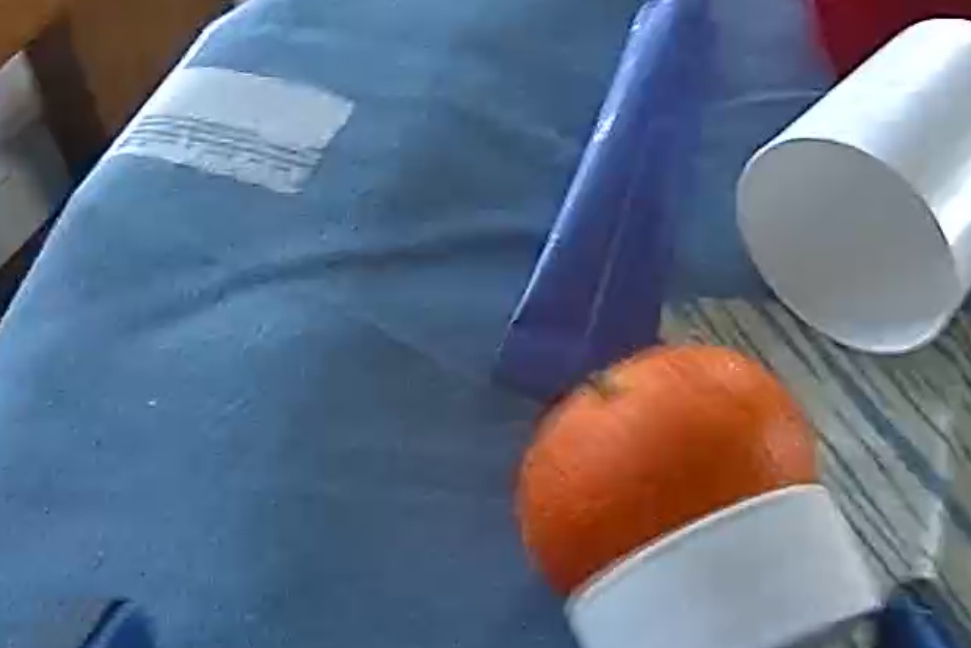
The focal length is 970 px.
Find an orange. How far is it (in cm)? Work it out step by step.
Location: (678, 433)
Edges: (517, 512), (785, 389)
Apparent size = sqrt((785 - 517)^2 + (512 - 389)^2) = 295 px
True size: about 3.7 cm
Depth = focal length * true size / apparent size = 970 * 3.7 / 295 = 12.2 cm
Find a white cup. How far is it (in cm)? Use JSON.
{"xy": [888, 201], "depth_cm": 14.6}
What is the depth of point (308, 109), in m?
0.193
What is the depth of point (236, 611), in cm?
13.0
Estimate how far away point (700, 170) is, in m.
0.186
